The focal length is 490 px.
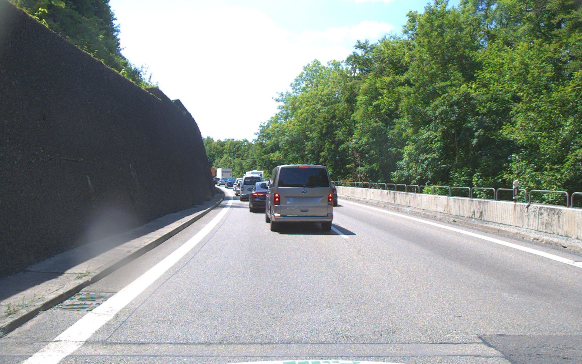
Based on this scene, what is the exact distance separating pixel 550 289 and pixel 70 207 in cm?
851

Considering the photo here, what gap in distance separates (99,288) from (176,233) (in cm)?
716

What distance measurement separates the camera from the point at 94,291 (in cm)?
662

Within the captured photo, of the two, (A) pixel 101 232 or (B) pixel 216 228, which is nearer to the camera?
(A) pixel 101 232

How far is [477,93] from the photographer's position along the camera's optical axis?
1238 inches

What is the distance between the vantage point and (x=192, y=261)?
30.2 ft

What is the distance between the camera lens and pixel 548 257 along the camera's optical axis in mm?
10174

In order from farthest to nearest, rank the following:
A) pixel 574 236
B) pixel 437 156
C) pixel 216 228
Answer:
pixel 437 156 > pixel 216 228 > pixel 574 236

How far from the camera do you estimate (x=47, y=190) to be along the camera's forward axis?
8.76 meters

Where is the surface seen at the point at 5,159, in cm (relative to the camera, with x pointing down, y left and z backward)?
(-29, 453, -765)

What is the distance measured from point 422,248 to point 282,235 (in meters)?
4.18

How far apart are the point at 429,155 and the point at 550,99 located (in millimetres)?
16385

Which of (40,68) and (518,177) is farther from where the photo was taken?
(518,177)

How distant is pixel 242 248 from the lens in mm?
10971

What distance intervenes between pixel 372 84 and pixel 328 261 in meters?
39.3

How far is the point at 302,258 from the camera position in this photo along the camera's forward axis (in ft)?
31.7

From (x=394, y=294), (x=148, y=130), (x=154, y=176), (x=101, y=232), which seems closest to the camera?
(x=394, y=294)

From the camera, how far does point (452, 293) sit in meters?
6.85

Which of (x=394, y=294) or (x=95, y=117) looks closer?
(x=394, y=294)

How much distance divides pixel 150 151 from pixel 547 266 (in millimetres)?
13686

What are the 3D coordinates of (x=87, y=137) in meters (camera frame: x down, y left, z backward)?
(-0.96, 5.00, -11.74)

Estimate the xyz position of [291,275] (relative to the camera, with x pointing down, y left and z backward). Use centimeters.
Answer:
(148, 7, -785)

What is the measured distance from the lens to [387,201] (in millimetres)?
29847
